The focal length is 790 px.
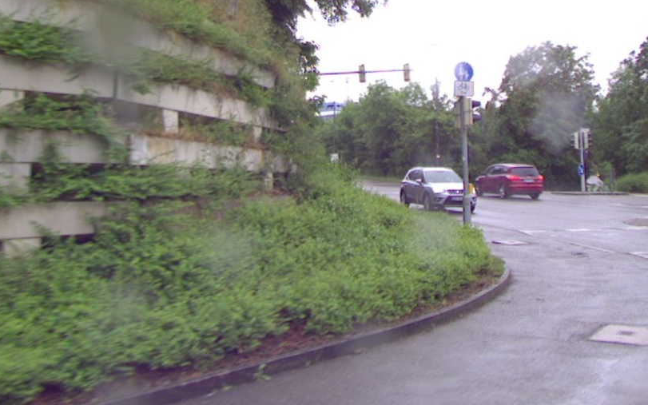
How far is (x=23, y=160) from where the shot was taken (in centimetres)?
638

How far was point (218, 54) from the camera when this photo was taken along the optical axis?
9.60 m

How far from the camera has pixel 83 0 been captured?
7041 millimetres

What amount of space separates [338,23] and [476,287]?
15.5 metres

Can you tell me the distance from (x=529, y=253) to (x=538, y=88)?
5533 cm

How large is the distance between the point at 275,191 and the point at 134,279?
411 centimetres

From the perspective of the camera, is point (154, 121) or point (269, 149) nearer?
point (154, 121)

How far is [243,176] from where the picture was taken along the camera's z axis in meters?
8.89

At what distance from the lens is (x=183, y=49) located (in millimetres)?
8230

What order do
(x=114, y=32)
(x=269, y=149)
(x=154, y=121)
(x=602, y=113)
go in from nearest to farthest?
(x=114, y=32) < (x=154, y=121) < (x=269, y=149) < (x=602, y=113)

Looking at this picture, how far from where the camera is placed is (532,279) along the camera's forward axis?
10.3 m

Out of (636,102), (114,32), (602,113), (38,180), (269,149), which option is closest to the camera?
(38,180)

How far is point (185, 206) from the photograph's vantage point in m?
7.64

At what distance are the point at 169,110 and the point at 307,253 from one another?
2.00 metres

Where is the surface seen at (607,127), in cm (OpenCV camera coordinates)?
(2220, -571, 6251)

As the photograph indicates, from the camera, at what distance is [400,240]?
9482mm

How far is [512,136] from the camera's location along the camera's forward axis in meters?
58.8

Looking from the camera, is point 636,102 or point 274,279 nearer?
point 274,279

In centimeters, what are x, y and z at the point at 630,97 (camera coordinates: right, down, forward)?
(2205, -731, 5757)

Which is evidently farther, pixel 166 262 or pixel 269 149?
pixel 269 149

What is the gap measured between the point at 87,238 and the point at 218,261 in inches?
49.3

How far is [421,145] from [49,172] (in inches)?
2115

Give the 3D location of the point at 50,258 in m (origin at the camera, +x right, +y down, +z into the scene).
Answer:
(-2.15, 0.42, 6.20)
